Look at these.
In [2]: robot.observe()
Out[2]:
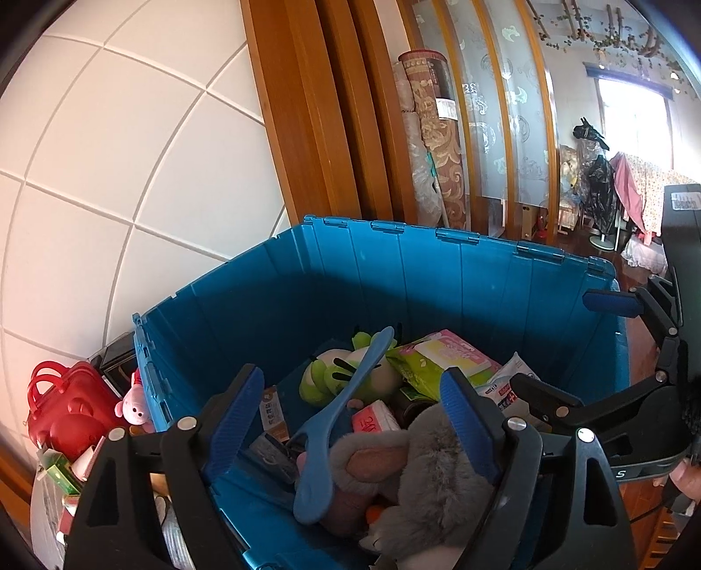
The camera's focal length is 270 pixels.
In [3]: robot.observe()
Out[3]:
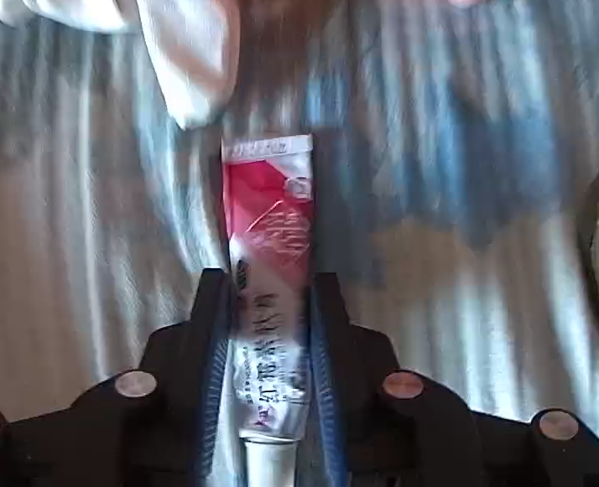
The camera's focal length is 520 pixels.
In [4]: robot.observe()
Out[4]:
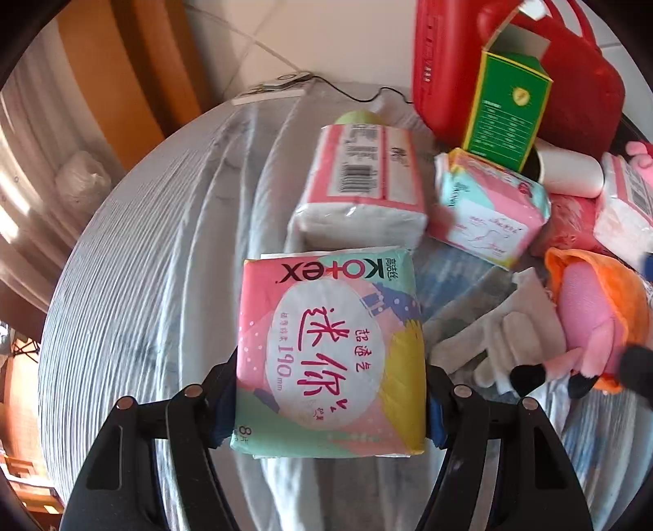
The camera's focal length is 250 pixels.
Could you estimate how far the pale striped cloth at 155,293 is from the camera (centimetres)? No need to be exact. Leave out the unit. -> 19
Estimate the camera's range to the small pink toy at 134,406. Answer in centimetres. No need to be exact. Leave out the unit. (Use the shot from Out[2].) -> 36
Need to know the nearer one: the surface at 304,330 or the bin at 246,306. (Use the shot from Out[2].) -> bin at 246,306
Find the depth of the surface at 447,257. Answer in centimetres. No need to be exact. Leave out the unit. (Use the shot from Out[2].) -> 37
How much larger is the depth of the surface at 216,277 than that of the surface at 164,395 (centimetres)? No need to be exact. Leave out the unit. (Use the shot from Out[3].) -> 3
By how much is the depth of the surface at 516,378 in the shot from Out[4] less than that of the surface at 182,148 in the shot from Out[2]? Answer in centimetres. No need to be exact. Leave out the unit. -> 43
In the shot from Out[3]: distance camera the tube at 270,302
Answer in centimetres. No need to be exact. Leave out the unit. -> 12
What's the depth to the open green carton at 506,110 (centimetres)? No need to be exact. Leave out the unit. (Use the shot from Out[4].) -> 11
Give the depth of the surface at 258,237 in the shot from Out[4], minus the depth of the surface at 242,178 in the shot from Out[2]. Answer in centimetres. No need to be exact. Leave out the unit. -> -48
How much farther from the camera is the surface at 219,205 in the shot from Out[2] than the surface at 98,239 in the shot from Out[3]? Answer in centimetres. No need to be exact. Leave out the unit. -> 54
